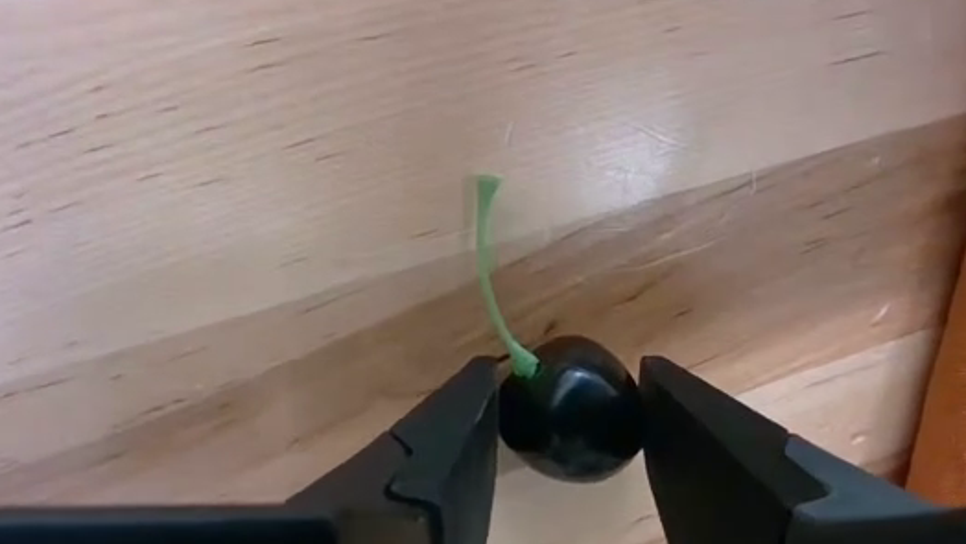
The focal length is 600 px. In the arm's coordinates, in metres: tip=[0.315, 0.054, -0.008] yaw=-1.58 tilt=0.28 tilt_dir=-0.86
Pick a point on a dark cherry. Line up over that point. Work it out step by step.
Dark cherry: at (568, 406)
Going straight down, the gripper lands at: (578, 388)
Error right in the image ~ -0.005 m
Error up in the image ~ 0.001 m
Image right, in the arm's axes = (cos(yaw), sin(yaw)) = (cos(-1.58), sin(-1.58)) = (-0.009, -1.000)
Image up, in the arm's axes = (-sin(yaw), cos(yaw)) = (1.000, -0.009)
Move = error right * image right + error up * image up = -0.005 * (-0.009, -1.000) + 0.001 * (1.000, -0.009) = (0.001, 0.005) m
Goal = tip + move = (0.315, 0.054) + (0.001, 0.005) = (0.316, 0.059) m
Length of the move = sqrt(0.001**2 + 0.005**2) = 0.005 m
Lined up already (within 0.02 m)? 0.005 < 0.02, so yes
